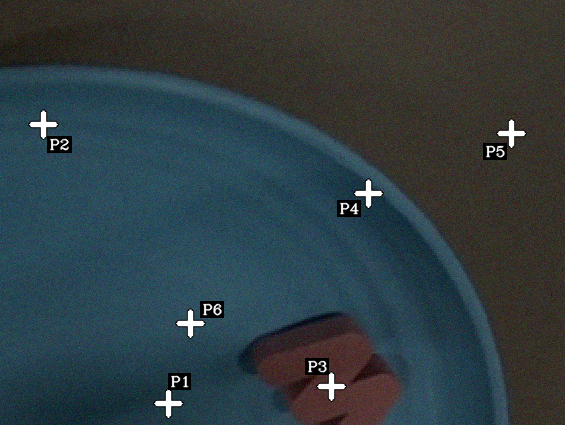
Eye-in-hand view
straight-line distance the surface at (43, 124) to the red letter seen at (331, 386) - 8.6 cm
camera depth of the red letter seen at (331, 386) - 19.1 cm
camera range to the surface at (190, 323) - 18.5 cm
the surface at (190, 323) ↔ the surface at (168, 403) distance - 2.1 cm
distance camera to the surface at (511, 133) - 20.0 cm
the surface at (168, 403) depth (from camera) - 19.0 cm
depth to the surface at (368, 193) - 16.6 cm
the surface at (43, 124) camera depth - 15.6 cm
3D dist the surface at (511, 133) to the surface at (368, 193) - 5.0 cm
